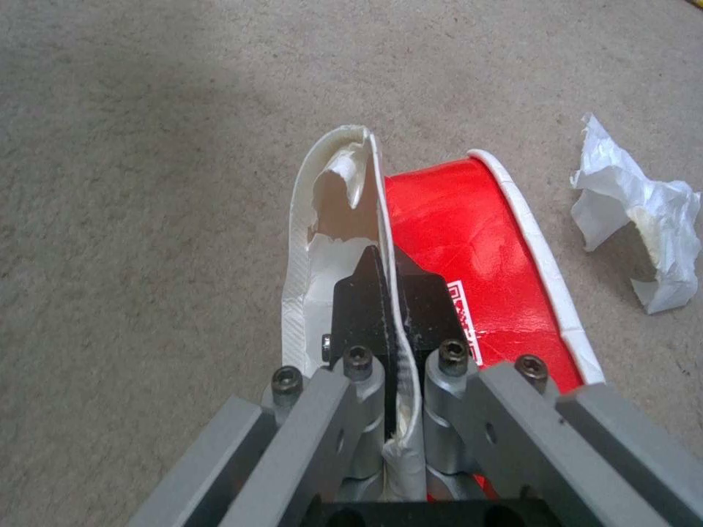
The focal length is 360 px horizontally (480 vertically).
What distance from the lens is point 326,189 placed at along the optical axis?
0.175m

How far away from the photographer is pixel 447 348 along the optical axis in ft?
0.313

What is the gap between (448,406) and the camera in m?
0.091

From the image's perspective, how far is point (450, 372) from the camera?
9.2cm

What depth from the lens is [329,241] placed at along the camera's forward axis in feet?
0.587

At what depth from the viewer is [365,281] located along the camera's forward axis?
0.124m

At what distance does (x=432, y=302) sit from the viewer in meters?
0.112
